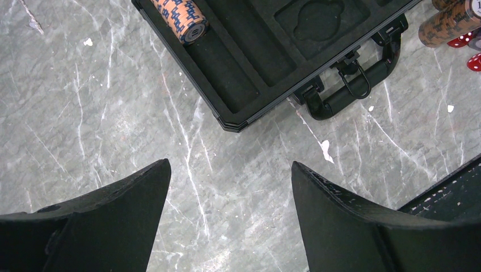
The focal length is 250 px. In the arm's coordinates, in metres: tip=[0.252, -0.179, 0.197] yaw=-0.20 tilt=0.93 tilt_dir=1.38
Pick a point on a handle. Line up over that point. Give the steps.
Handle: pixel (356, 90)
Where the gripper would land: (236, 156)
Error right in the image ~ 0.152 m
Error up in the image ~ 0.086 m
Image right, in the arm's axes = (cos(yaw), sin(yaw)) = (cos(-0.20), sin(-0.20)) = (0.980, -0.199)
Image up, in the arm's axes = (-sin(yaw), cos(yaw)) = (0.199, 0.980)
Move = error right * image right + error up * image up = 0.152 * (0.980, -0.199) + 0.086 * (0.199, 0.980) = (0.166, 0.054) m
Goal = tip + move = (0.252, -0.179) + (0.166, 0.054) = (0.418, -0.125) m
Length of the move = sqrt(0.166**2 + 0.054**2) = 0.175 m
Already lined up (within 0.02 m)? 0.175 >= 0.02, so no
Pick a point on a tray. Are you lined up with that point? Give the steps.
Tray: pixel (273, 42)
Where the gripper would land: (236, 156)
Error right in the image ~ 0.043 m
Error up in the image ~ 0.136 m
Image right, in the arm's axes = (cos(yaw), sin(yaw)) = (cos(-0.20), sin(-0.20)) = (0.980, -0.199)
Image up, in the arm's axes = (-sin(yaw), cos(yaw)) = (0.199, 0.980)
Move = error right * image right + error up * image up = 0.043 * (0.980, -0.199) + 0.136 * (0.199, 0.980) = (0.069, 0.125) m
Goal = tip + move = (0.252, -0.179) + (0.069, 0.125) = (0.321, -0.054) m
Length of the move = sqrt(0.069**2 + 0.125**2) = 0.143 m
Lined up (within 0.02 m)? 0.143 >= 0.02, so no
